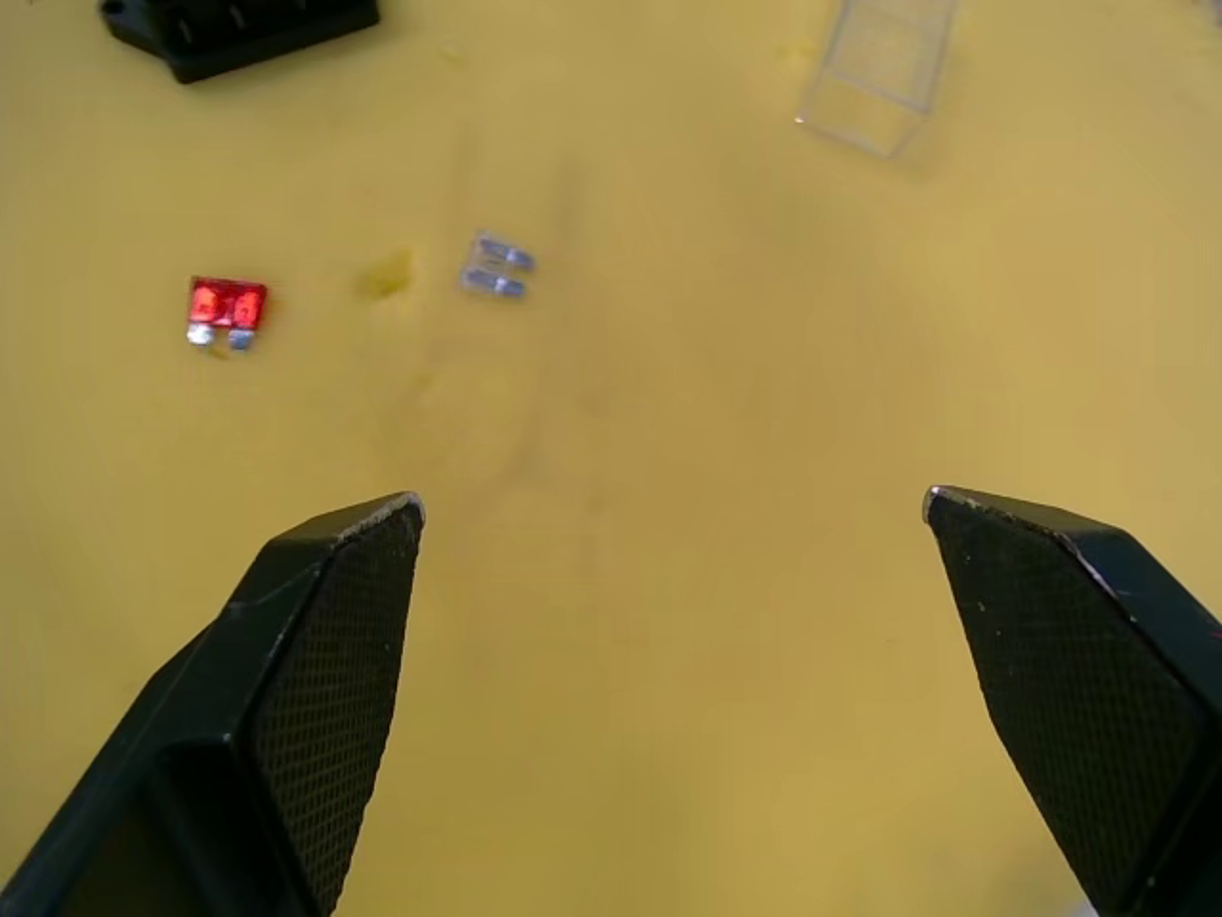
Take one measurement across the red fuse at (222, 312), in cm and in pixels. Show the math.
Actual span ≈ 1.7 cm
Edge pixels: (189, 310), (259, 316)
Span in the image = √((259 − 189)² + (316 − 310)²) = 70 px
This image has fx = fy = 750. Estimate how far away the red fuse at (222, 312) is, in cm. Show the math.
Distance = focal length × actual span / span in the image = 750 × 1.7 / 70 = 18.2 cm
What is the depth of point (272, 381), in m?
0.18
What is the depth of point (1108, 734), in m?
0.07
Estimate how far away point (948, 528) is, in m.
0.10
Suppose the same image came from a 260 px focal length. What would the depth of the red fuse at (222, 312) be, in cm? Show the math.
Distance = focal length × actual span / span in the image = 260 × 1.7 / 70 = 6.3 cm
